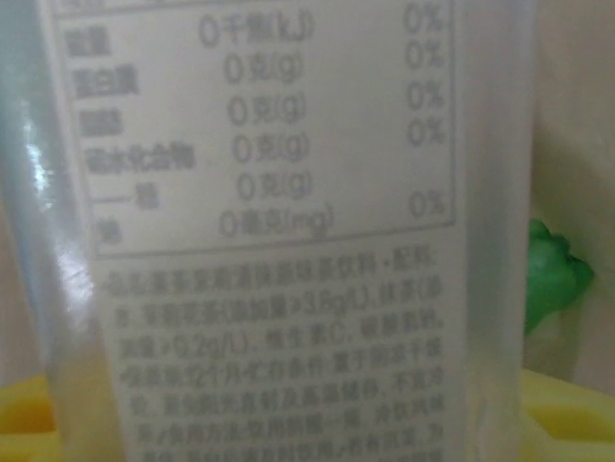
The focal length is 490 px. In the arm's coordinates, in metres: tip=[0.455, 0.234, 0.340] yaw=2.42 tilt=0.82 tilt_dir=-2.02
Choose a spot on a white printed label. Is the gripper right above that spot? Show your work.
White printed label: pixel (252, 57)
Going straight down, the gripper lands at: (308, 371)
Error right in the image ≈ 0.010 m (measured in the arm's xy plane; from this camera angle, the point appears left of the landing spot)
Error up in the image ≈ 0.033 m
Image right, in the arm's axes = (cos(yaw), sin(yaw)) = (cos(2.42), sin(2.42)) = (-0.751, 0.661)
Image up, in the arm's axes = (-sin(yaw), cos(yaw)) = (-0.661, -0.751)
Move = error right × image right + error up × image up = 0.010 × (-0.751, 0.661) + 0.033 × (-0.661, -0.751) = (-0.029, -0.018) m
New position = tip + move = (0.455, 0.234) + (-0.029, -0.018) = (0.426, 0.216) m
Length of the move = √((-0.029)² + (-0.018)²) = 0.034 m
Lined up (within 0.02 m)? 0.034 ≥ 0.02, so no
